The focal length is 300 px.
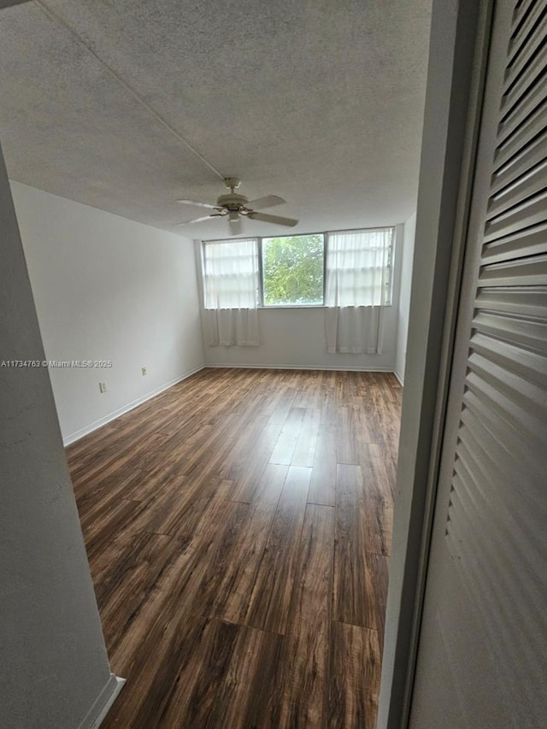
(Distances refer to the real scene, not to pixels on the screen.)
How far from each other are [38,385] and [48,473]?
0.81 feet

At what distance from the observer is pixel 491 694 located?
1.26 feet

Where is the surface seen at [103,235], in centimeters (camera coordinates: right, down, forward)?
(-187, -142, 326)

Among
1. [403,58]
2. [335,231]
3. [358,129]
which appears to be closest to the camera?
[403,58]

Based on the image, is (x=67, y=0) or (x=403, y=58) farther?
(x=403, y=58)

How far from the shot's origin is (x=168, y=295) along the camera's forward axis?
4434mm

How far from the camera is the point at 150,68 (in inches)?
49.3

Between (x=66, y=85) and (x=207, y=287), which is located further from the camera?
(x=207, y=287)

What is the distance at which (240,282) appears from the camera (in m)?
5.00

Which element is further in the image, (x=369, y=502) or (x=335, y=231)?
(x=335, y=231)

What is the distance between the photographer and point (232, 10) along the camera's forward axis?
102 centimetres

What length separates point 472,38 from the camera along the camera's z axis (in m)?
0.48

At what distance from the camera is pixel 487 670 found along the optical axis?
0.40 meters

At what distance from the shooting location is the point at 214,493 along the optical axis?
2.04 m

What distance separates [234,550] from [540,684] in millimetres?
1530

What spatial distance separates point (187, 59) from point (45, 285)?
7.36 ft

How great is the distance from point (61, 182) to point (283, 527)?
3.11m

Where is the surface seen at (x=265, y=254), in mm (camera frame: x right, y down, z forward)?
(-135, -1833, 4918)

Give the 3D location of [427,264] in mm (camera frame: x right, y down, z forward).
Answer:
(325, -211, 624)

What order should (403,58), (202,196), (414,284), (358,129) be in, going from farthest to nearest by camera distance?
(202,196), (358,129), (403,58), (414,284)

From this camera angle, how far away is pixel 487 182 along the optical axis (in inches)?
17.7

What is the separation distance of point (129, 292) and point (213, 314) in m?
1.77

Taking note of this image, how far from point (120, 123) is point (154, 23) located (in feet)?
2.32
